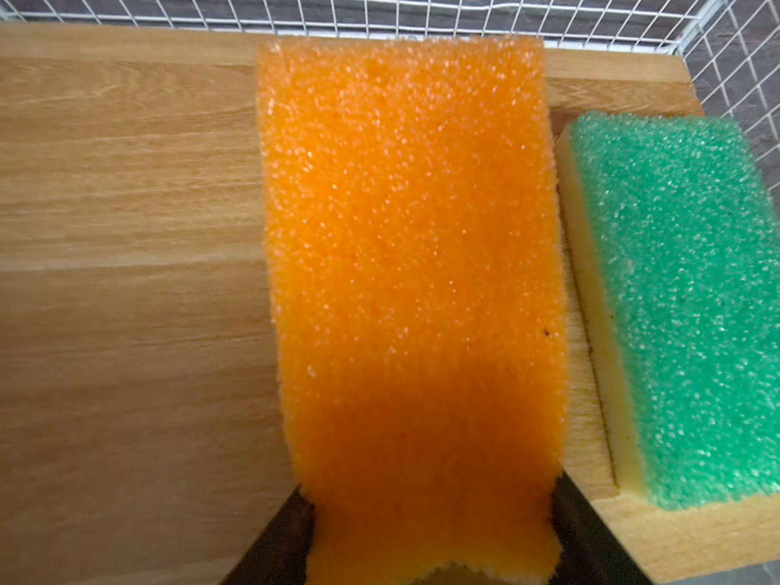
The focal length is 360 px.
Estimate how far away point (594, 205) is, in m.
0.118
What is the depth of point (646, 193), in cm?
12.1
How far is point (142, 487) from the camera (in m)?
0.094
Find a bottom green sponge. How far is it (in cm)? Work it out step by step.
Location: (704, 296)
Edges: (676, 117), (753, 496)
Size in pixels = sqrt((753 - 676)**2 + (496 - 117)**2) = 387 px
Real size ~ 11.6 cm
Depth = focal length * real size / size in pixels = 360 * 11.6 / 387 = 10.8 cm
